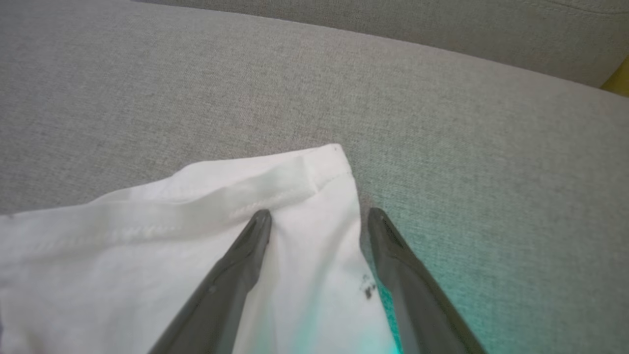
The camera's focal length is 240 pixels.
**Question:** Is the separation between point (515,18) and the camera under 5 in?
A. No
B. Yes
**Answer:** A

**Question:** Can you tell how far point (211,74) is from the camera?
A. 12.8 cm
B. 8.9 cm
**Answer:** A

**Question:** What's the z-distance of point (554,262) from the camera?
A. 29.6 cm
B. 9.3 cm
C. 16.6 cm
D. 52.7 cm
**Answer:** B

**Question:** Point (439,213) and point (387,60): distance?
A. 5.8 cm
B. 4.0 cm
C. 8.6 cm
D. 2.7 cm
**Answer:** C

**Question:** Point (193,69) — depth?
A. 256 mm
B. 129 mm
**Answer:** B

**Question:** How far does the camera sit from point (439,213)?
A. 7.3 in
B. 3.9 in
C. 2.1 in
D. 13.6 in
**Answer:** B

